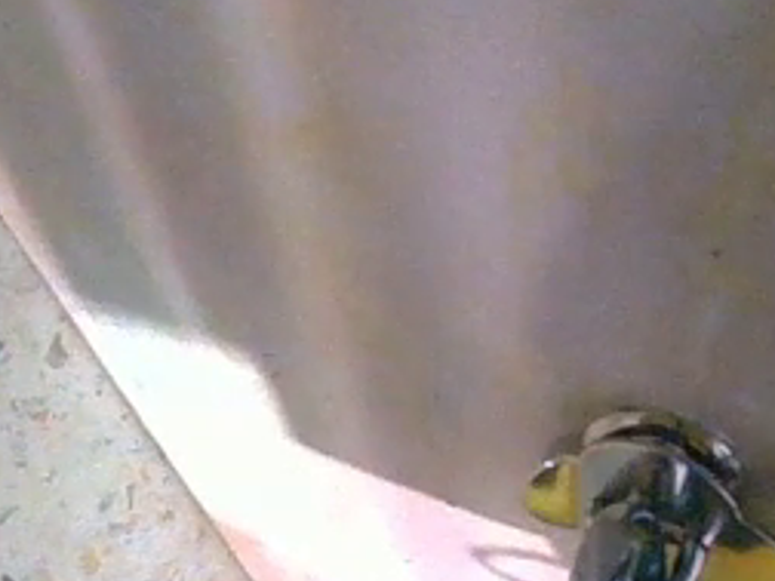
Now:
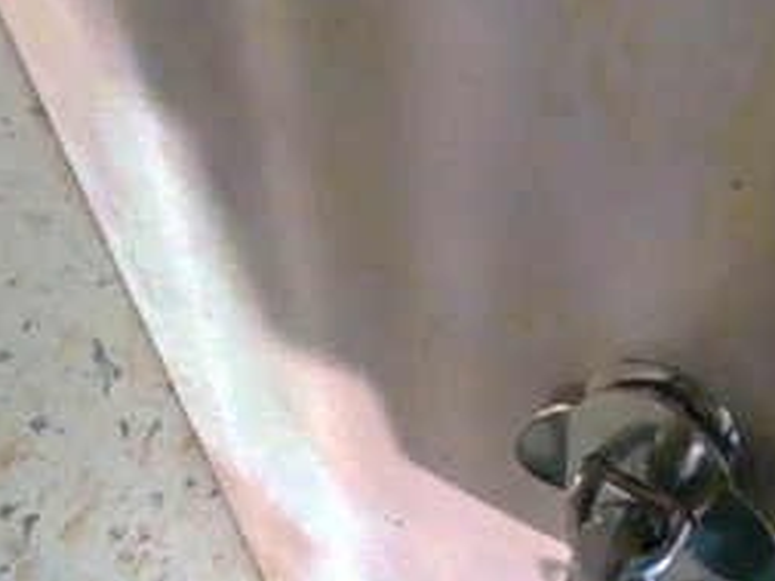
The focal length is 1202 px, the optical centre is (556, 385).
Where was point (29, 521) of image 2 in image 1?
out of view
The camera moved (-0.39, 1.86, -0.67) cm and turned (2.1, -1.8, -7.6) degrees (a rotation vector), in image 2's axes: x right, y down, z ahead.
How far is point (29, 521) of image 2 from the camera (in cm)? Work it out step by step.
In image 1: out of view, so can't triangulate
Estimated depth ≈ 11.2 cm
